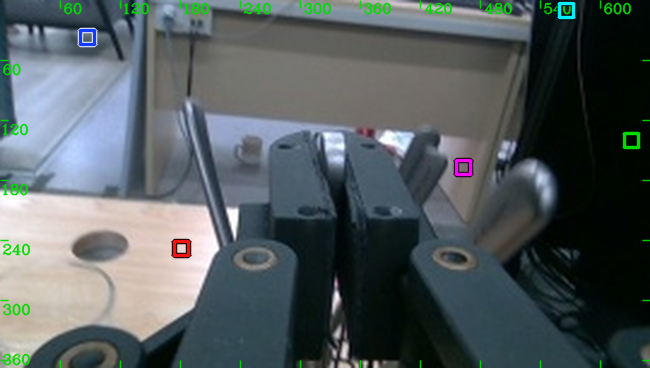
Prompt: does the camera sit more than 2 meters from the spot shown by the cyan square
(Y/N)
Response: N.

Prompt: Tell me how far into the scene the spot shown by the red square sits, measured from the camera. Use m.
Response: About 0.48 meters.

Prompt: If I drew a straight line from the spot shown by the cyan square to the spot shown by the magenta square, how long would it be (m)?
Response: About 0.84 meters.

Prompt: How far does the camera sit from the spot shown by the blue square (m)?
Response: About 3.63 meters.

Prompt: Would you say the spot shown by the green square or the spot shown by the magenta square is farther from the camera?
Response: The spot shown by the magenta square.

